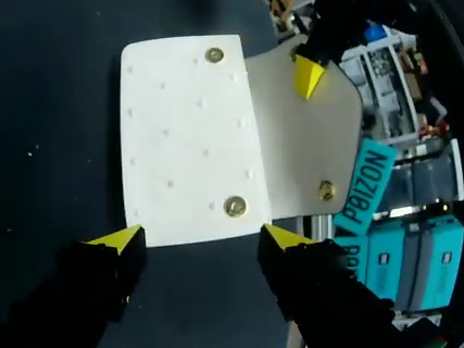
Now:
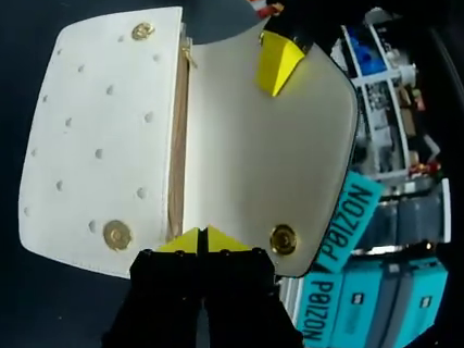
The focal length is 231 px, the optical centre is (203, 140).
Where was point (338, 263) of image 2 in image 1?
[362, 226]
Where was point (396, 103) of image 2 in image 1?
[399, 68]
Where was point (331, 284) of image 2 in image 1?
[358, 247]
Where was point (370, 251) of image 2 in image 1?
[389, 214]
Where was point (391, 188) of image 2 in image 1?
[403, 152]
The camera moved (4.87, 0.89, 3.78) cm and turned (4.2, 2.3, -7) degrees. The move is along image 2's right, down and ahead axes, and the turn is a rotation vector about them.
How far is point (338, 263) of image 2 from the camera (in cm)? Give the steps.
In image 1: (362, 226)
Lens distortion: too large to triangulate
Depth by eye ≈ 62.6 cm
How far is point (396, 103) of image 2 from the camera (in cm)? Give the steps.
In image 1: (399, 68)
Lens distortion: too large to triangulate
Depth by eye ≈ 191.7 cm
